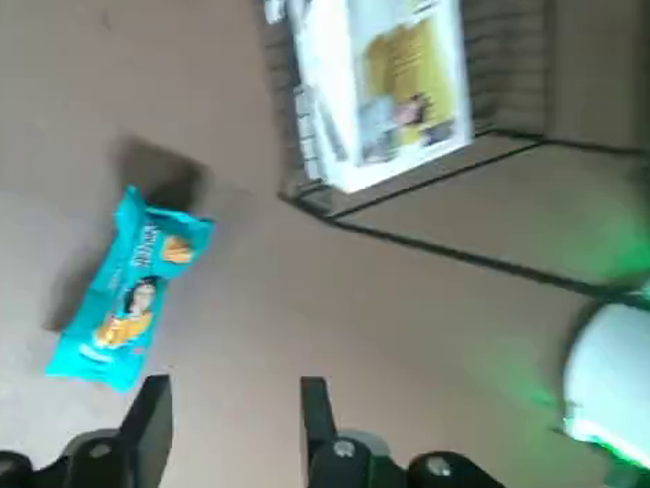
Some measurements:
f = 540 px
Along the tool axis, the packet at x=130, y=292 sits beyond the tool tip by 5 in.
For alignment with the packet at x=130, y=292, the direction of travel is left.
